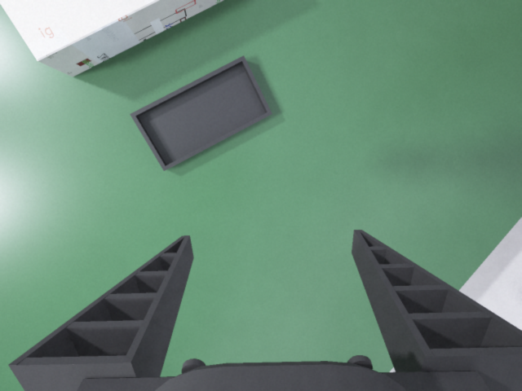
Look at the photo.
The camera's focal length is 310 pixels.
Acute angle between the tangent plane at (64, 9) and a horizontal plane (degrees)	0 deg
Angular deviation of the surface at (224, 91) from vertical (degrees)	90 deg
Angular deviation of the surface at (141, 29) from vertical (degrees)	0 deg
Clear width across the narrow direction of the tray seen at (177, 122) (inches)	1.8in
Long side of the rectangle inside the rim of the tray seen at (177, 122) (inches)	3.7in
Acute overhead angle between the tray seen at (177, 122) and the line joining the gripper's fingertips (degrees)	25 deg
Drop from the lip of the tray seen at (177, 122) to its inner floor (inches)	0.4in
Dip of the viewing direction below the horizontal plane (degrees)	77 deg
